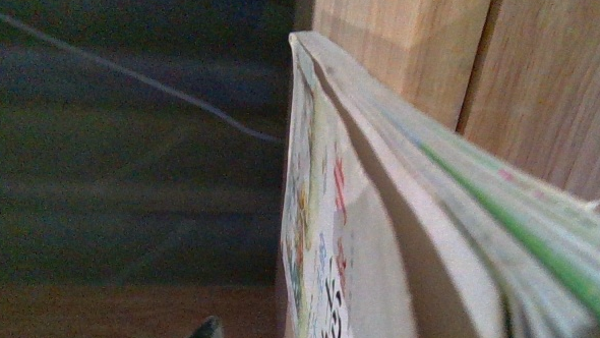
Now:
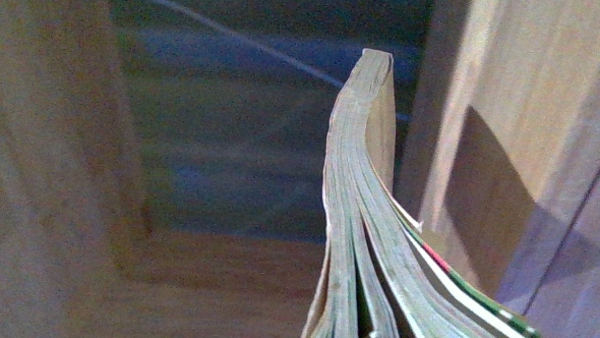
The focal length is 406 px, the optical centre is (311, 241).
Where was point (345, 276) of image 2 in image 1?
moved
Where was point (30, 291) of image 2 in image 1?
out of view
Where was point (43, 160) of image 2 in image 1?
out of view
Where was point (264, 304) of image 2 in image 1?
out of view
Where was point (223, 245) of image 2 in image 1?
[86, 298]
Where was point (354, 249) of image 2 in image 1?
moved
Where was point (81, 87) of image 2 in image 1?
out of view
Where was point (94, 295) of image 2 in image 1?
out of view
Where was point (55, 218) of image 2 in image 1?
out of view
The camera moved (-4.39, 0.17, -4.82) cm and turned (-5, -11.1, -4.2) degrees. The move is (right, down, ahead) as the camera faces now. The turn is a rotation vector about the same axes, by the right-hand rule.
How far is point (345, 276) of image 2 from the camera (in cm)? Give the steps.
In image 1: it moved, so can't triangulate
Estimated depth ≈ 7.3 cm
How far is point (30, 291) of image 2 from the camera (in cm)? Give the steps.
In image 1: out of view, so can't triangulate
Estimated depth ≈ 33.3 cm
